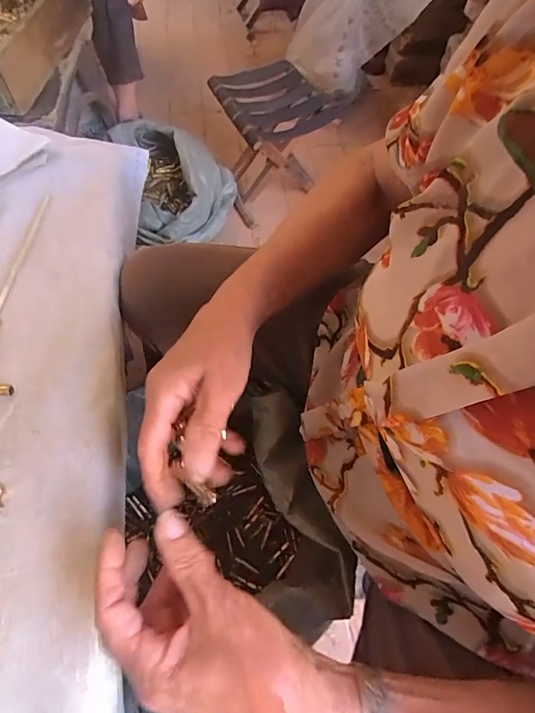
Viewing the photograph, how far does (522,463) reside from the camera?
19.3 cm

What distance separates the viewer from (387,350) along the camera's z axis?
0.249 meters

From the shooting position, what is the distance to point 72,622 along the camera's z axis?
305 mm

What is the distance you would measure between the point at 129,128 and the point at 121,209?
858mm

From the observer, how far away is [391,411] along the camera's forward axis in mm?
238

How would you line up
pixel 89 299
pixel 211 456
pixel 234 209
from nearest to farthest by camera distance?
pixel 211 456, pixel 89 299, pixel 234 209

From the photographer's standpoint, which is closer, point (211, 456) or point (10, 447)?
point (211, 456)

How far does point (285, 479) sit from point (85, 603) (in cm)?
22.1

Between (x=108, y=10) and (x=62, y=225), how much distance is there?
3.116 ft

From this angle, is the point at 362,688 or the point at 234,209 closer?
the point at 362,688

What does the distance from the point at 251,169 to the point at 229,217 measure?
0.192 meters

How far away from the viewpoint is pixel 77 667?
29.4 cm

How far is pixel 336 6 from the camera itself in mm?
1079

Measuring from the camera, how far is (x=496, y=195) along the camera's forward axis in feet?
0.679

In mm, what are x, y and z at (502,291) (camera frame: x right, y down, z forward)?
(112, -32, 197)

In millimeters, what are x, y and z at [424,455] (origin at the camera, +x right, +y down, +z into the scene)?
(83, 52, 226)

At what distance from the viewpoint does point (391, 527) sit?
339 millimetres

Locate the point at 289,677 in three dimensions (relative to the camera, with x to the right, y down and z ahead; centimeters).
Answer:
(1.1, 16.7, 23.1)

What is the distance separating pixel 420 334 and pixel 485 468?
0.073m

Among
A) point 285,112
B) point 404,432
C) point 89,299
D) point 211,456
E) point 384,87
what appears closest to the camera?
point 404,432

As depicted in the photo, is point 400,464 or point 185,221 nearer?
point 400,464

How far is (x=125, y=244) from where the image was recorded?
1.507ft
